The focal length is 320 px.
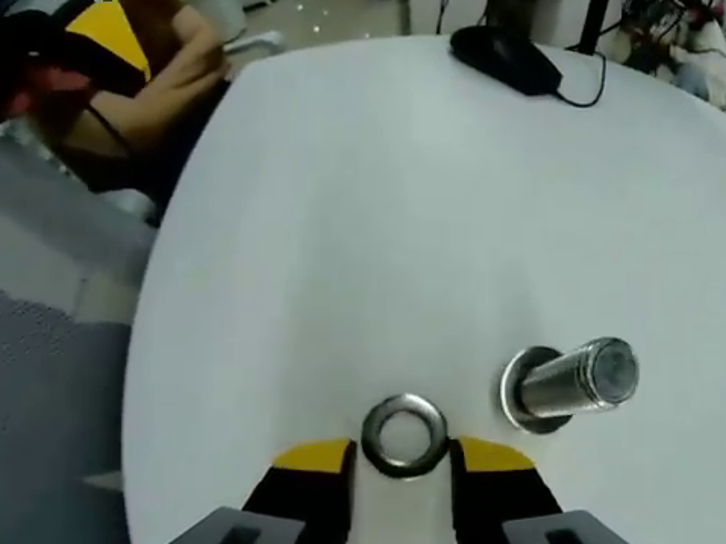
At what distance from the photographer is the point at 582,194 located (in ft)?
0.52

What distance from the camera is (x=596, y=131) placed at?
0.18 meters

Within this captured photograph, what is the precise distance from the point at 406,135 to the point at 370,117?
35 mm

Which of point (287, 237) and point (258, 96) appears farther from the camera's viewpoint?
point (258, 96)

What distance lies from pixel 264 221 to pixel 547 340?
16.4 cm

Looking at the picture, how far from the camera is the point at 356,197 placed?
178 mm

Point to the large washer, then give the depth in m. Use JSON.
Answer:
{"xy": [405, 435], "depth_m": 0.119}

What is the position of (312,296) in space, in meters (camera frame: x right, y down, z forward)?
(-0.024, 0.012, 0.155)

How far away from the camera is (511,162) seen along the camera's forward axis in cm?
17.6

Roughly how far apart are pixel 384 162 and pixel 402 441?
153 millimetres

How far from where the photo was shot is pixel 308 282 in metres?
0.16

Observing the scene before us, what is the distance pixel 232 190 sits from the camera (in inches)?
7.89

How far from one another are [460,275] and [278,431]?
0.11 m

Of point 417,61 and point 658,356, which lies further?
point 417,61

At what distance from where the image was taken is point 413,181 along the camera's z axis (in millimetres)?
178

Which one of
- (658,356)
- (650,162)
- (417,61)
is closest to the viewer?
(658,356)

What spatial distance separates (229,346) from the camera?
150 millimetres

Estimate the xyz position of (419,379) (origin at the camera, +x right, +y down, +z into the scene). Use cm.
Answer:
(2.3, 4.6, 12.9)
